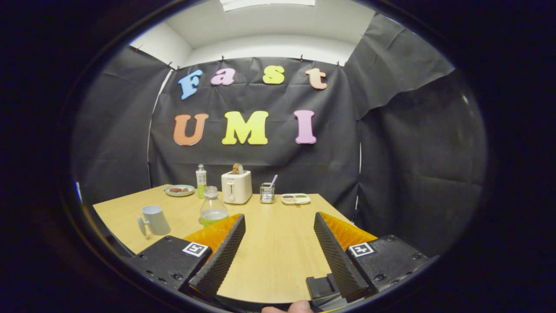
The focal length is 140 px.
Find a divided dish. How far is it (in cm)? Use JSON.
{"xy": [295, 198], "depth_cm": 74.3}
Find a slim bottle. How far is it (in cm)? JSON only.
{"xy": [201, 181], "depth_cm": 69.3}
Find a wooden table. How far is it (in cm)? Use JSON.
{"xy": [278, 248], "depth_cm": 31.7}
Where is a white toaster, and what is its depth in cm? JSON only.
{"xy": [236, 186], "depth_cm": 68.0}
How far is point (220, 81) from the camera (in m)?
0.988
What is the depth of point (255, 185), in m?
0.972
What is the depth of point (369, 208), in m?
0.817
